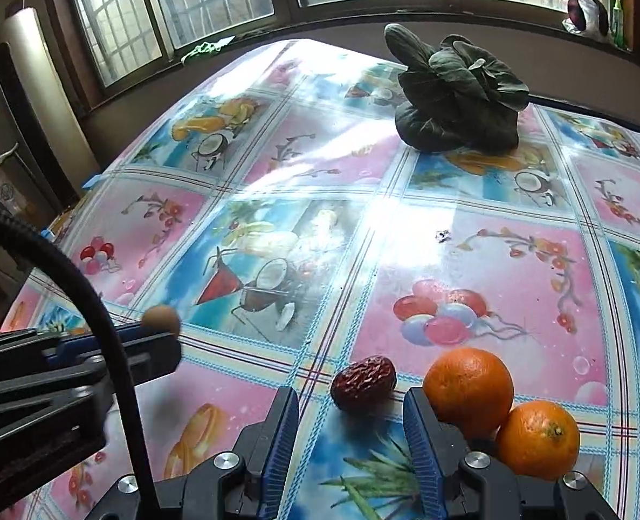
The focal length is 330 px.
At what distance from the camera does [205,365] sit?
162 millimetres

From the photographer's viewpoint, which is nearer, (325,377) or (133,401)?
(133,401)

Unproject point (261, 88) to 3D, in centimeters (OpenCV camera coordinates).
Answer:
(-7.3, -21.1, 36.3)

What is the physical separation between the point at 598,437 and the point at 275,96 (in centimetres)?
41.4

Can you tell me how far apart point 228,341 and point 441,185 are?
184mm

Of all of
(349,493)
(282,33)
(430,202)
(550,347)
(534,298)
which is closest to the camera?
(349,493)

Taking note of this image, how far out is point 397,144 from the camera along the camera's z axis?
302mm

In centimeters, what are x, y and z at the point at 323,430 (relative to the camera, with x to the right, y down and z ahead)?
(0.1, 7.0, 12.5)

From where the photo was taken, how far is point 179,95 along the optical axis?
4.265 ft

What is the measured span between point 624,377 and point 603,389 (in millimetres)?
17

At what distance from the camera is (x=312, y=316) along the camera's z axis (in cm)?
17.0

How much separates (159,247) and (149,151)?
0.456 ft

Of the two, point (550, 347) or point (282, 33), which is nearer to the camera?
point (550, 347)

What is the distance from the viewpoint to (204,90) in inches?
15.16

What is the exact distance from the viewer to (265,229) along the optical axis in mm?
237

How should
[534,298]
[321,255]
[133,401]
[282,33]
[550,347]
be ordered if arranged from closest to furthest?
1. [133,401]
2. [550,347]
3. [534,298]
4. [321,255]
5. [282,33]

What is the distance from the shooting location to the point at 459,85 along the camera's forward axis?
254mm

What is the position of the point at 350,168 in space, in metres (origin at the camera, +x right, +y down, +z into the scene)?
(0.025, -0.079, 0.279)

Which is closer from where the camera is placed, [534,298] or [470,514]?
[470,514]

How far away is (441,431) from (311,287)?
114 mm

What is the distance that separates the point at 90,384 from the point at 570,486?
0.142 metres

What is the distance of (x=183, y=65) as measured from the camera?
3.811 ft

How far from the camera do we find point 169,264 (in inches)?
9.39
